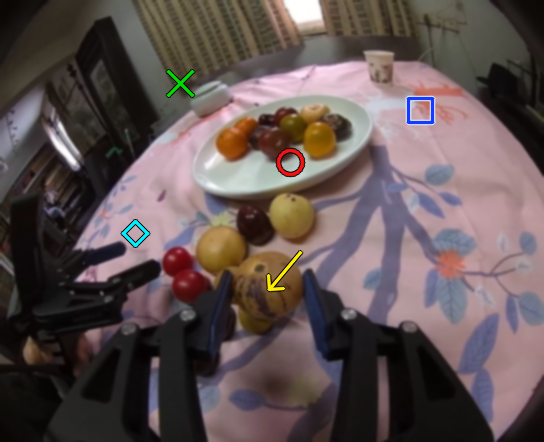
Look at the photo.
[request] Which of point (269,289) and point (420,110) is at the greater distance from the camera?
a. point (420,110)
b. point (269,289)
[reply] a
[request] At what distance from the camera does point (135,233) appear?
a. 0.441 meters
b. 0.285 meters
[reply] b
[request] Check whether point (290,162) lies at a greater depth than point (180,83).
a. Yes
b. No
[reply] b
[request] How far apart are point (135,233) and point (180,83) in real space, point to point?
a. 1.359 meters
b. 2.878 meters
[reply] a
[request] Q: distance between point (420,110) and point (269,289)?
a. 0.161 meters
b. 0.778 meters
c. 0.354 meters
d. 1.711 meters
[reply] c
